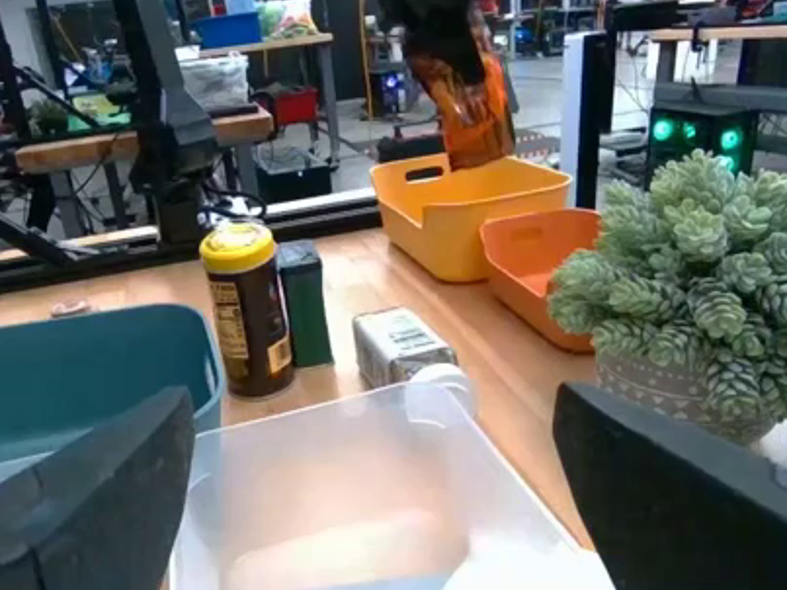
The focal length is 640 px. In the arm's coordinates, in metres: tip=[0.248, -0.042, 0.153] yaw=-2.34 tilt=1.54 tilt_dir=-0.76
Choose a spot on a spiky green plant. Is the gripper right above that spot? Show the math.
Spiky green plant: at (731, 276)
Going straight down, the gripper lands: below the image
Error right in the image ~ 0.170 m
Error up in the image ~ 0.172 m
Image right, in the arm's axes = (cos(yaw), sin(yaw)) = (cos(-2.34), sin(-2.34)) = (-0.696, -0.718)
Image up, in the arm's axes = (-sin(yaw), cos(yaw)) = (0.718, -0.696)
Move = error right * image right + error up * image up = 0.170 * (-0.696, -0.718) + 0.172 * (0.718, -0.696) = (0.005, -0.242) m
New position = tip + move = (0.248, -0.042) + (0.005, -0.242) = (0.253, -0.284) m
Distance to move = sqrt(0.005**2 + (-0.242)**2) = 0.242 m
Lined up (within 0.02 m)? 0.242 >= 0.02, so no
